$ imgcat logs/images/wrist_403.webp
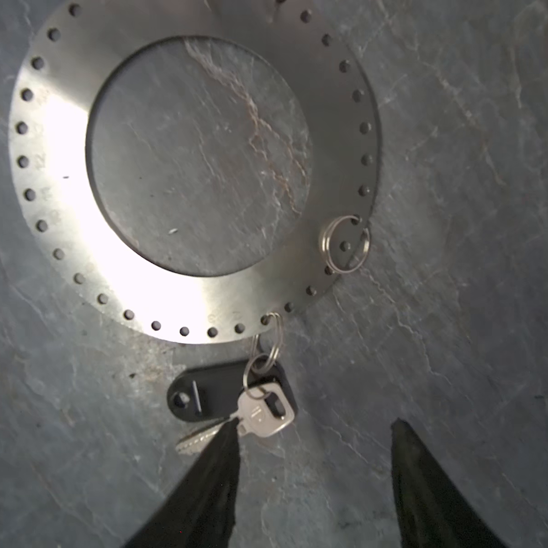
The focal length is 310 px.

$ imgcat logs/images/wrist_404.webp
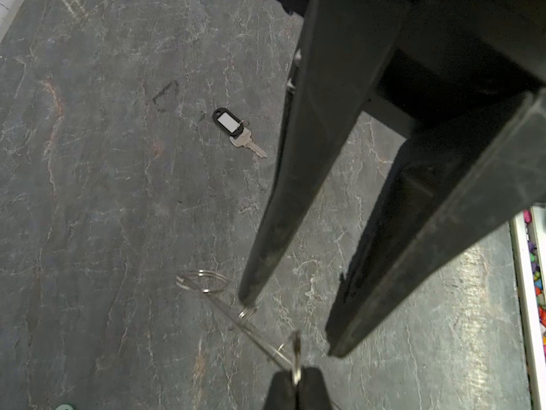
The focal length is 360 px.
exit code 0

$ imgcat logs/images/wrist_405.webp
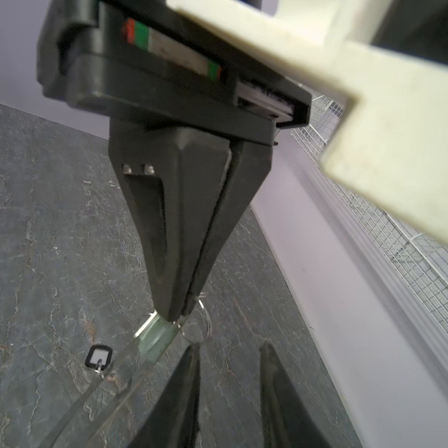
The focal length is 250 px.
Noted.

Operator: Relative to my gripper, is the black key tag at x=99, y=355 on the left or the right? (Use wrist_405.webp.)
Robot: left
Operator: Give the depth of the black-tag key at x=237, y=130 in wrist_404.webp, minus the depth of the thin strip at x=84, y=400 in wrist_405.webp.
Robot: 0.162 m
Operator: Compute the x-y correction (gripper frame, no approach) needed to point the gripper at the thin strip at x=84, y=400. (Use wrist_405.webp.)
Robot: left by 0.161 m, down by 0.207 m
